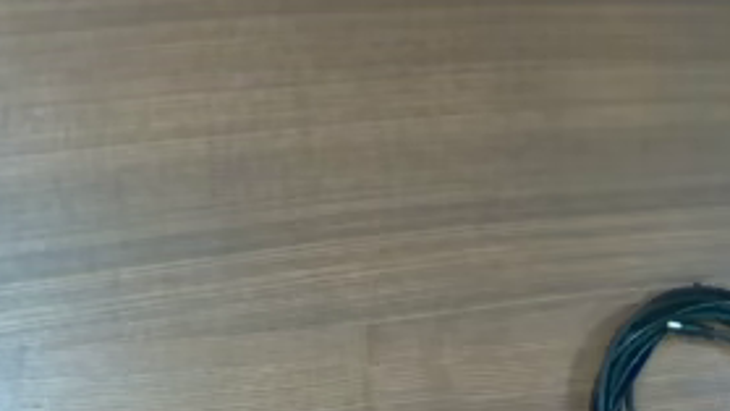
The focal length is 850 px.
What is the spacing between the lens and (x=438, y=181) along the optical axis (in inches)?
18.17

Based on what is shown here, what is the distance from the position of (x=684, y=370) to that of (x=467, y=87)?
19.2 centimetres

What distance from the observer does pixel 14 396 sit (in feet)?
1.31

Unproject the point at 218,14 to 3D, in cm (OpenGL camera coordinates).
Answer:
(-8.4, 11.0, -48.5)

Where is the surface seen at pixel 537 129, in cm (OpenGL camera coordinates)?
(9.8, 4.3, -47.9)

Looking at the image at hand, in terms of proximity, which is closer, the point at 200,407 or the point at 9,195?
the point at 200,407

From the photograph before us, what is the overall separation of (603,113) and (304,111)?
17.2cm

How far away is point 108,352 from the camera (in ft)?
1.35

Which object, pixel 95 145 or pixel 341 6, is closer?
pixel 95 145

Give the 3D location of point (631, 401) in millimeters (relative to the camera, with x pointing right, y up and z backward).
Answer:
(135, -99, -429)

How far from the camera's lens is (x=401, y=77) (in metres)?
0.48

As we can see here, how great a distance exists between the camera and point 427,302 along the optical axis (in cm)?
43.7

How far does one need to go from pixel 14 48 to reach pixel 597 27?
33.7cm

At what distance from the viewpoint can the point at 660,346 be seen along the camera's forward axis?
0.44 metres

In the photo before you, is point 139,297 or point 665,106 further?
point 665,106

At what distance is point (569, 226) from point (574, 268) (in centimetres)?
2.4

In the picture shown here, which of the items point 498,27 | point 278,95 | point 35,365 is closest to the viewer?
point 35,365

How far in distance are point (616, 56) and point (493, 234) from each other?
14.1cm

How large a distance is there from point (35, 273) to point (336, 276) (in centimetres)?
14.8

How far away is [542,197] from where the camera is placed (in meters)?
0.46

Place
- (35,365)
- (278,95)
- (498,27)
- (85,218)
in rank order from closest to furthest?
1. (35,365)
2. (85,218)
3. (278,95)
4. (498,27)

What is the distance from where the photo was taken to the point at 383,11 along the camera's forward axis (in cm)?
49.7

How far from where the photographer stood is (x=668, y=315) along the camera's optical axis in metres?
0.43
